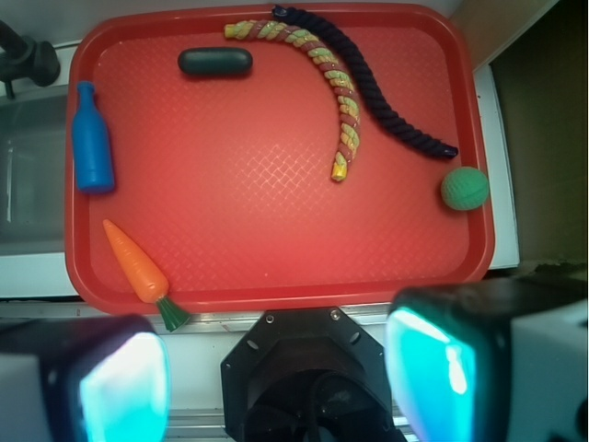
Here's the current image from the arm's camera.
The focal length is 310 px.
**Could you estimate how far the pickle at (216, 63) is from the camera?
(A) 0.604m (B) 0.140m (C) 0.291m**
(C) 0.291m

**Can you measure the tray at (276, 230) to the spot at pixel (151, 187)?
(A) 0.059m (B) 0.130m (C) 0.619m (D) 0.283m**
(B) 0.130m

**Along the viewing direction, how far away is the spot at pixel (560, 80)?
(A) 0.389m (B) 0.242m**
(B) 0.242m

**Distance of the tray at (276, 230) from the lens?
(A) 0.205m (B) 0.426m (C) 0.613m (D) 0.295m**
(D) 0.295m

